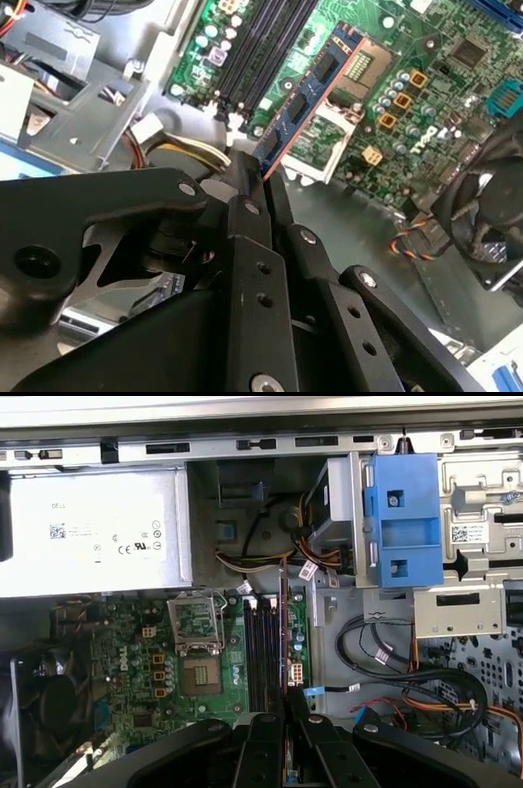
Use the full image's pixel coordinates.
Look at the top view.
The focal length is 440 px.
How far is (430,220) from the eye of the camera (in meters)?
0.36

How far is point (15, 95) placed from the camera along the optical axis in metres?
0.18

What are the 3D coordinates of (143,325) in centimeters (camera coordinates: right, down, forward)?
(-2.0, 2.2, 7.2)

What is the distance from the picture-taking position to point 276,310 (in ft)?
0.27

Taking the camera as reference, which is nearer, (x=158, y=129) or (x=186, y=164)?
(x=158, y=129)

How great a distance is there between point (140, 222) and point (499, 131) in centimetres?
29.0

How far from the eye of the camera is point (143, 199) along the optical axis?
3.75 inches

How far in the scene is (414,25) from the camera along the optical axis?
31.4 cm

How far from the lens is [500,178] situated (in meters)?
0.29

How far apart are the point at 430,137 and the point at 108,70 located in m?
0.26

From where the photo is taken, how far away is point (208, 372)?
2.73 inches

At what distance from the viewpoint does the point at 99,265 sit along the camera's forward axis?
0.304 ft

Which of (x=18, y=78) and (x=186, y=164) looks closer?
(x=18, y=78)

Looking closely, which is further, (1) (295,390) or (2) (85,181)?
(2) (85,181)

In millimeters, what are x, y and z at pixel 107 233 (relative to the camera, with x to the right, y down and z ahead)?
(-32, 8, 88)

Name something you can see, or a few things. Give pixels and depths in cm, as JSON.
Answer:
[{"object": "ram", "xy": [308, 108], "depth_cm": 14.5}]

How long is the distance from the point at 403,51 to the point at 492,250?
15.3 cm

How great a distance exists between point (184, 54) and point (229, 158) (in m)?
0.09
